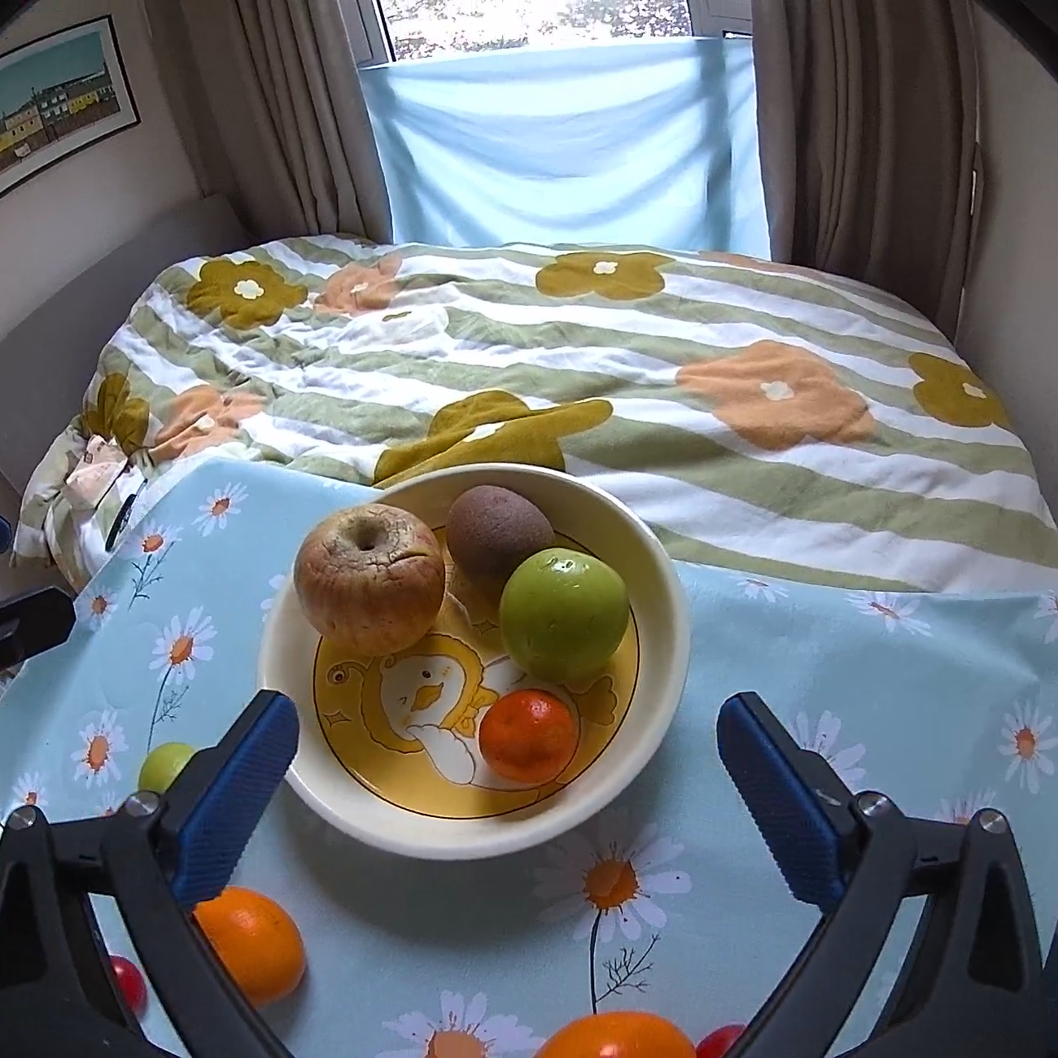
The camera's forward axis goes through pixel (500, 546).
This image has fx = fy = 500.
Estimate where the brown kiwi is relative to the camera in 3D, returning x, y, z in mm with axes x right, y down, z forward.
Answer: (-2, -12, 235)
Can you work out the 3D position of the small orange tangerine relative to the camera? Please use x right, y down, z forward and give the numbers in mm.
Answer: (9, 66, 176)
